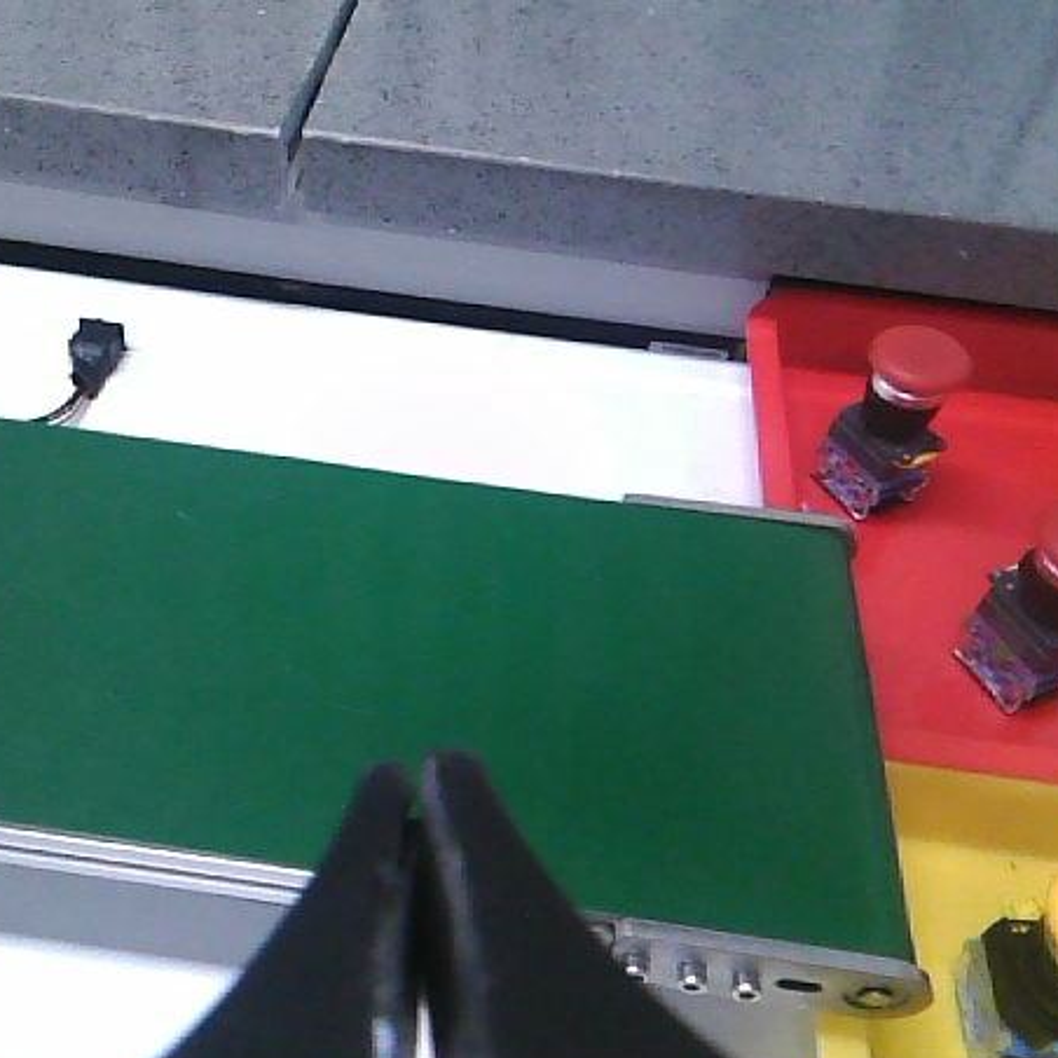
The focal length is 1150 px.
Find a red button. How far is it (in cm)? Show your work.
Location: (914, 356)
Edges: (877, 339), (963, 382)
Span in pixels = √((963 - 877)² + (382 - 339)²) = 96 px
Physical span ≈ 3.5 cm
Distance from the camera = focal length × physical span / span in pixels = 1150 × 3.5 / 96 = 41.9 cm
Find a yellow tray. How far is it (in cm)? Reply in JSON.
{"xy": [986, 841], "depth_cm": 38.7}
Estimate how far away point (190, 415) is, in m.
0.52
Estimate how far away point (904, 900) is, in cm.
30.7
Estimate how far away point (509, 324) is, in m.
0.57
